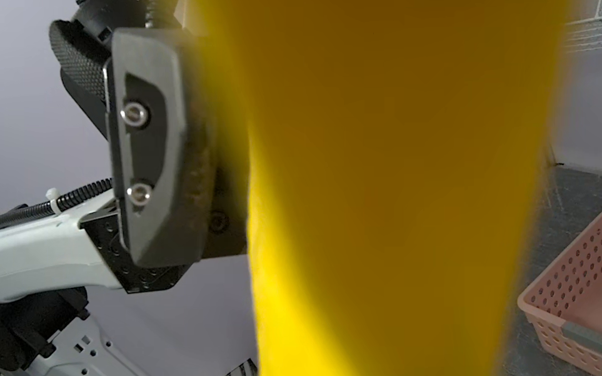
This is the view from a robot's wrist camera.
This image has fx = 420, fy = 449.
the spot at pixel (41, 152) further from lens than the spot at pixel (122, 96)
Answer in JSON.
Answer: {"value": true}
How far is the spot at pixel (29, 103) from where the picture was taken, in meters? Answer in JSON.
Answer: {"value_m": 0.646}
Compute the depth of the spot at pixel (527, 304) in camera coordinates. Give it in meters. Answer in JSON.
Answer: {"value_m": 0.480}
